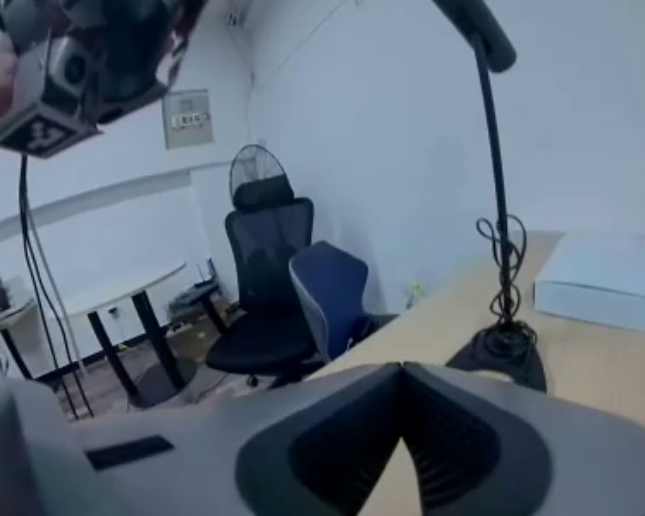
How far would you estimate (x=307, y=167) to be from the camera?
1.95m

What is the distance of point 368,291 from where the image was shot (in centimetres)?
178.1

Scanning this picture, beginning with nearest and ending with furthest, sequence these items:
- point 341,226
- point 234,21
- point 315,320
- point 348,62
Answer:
point 315,320 → point 348,62 → point 341,226 → point 234,21

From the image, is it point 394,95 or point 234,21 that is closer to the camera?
point 394,95

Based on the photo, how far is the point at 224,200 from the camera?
8.416ft

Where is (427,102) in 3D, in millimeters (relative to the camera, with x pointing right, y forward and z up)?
(416, 942, 678)

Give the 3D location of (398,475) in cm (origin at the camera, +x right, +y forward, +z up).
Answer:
(5.9, 21.5, -22.1)

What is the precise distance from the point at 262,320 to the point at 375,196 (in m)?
0.88

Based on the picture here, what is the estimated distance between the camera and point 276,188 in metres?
1.42

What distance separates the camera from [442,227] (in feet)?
3.58

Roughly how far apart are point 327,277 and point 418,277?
631mm

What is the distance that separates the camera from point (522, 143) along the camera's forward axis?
26.24 inches

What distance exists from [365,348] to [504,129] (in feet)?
2.87

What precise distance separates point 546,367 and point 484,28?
16.88 inches

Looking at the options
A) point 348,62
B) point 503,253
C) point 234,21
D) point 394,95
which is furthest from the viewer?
point 234,21

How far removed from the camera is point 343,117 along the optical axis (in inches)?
56.80

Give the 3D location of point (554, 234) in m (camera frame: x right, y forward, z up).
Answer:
(0.758, 0.633, 0.068)

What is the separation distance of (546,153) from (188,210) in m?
2.73

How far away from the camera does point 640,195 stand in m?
0.38

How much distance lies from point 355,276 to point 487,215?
599 millimetres

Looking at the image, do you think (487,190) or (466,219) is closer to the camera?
(487,190)

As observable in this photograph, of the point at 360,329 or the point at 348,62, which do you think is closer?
the point at 360,329

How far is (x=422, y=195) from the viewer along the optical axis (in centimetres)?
113.4
